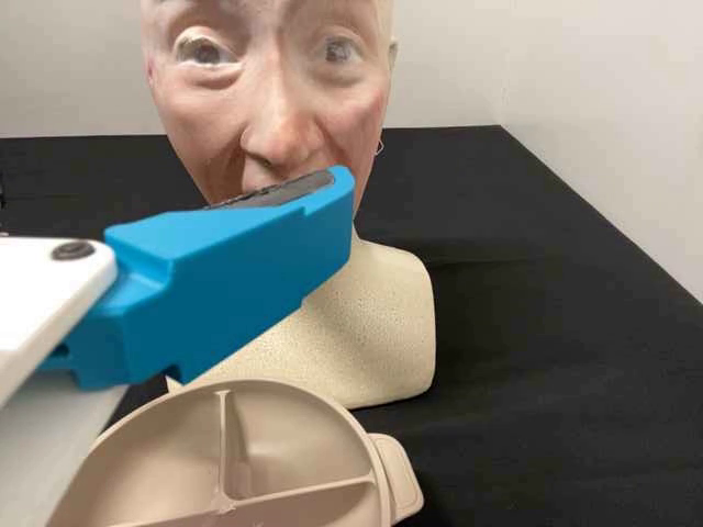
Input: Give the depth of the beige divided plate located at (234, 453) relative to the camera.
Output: 293mm
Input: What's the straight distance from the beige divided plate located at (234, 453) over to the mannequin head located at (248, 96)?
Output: 213mm
